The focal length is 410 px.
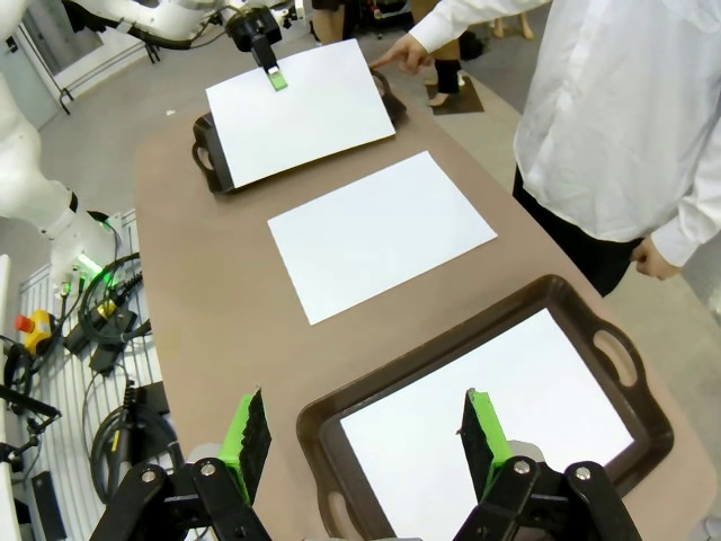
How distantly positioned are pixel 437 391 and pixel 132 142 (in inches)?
115.78

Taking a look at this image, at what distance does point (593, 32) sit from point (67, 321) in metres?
1.163

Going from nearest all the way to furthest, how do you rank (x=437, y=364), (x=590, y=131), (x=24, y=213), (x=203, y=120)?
(x=437, y=364)
(x=590, y=131)
(x=24, y=213)
(x=203, y=120)

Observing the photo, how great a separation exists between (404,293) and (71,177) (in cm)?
311.0

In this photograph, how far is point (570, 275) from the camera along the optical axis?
0.518m

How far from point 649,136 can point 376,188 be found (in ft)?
1.451

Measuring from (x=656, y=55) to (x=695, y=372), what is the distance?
137.4cm

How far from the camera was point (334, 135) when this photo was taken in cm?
68.7

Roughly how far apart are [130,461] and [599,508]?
72.8 cm

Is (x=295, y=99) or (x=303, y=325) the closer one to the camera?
(x=303, y=325)

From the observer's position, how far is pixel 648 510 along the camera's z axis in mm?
342

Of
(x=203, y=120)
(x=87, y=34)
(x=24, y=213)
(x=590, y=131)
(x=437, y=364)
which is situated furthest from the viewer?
(x=87, y=34)

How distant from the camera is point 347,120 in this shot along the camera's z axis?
689 millimetres

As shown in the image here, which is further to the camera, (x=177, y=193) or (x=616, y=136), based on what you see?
(x=177, y=193)

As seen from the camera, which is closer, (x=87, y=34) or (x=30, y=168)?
(x=30, y=168)

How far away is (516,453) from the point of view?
0.102 m

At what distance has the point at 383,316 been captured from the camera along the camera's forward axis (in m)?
0.533

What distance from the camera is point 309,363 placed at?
515mm

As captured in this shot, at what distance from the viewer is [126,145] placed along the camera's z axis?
8.210 ft

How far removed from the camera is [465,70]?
2268 millimetres

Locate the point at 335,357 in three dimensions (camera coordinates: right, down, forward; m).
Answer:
(-0.036, 0.095, 0.513)

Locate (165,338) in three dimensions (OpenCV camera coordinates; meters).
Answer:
(-0.303, 0.084, 0.567)

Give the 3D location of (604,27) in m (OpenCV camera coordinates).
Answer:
(0.330, -0.350, 0.405)
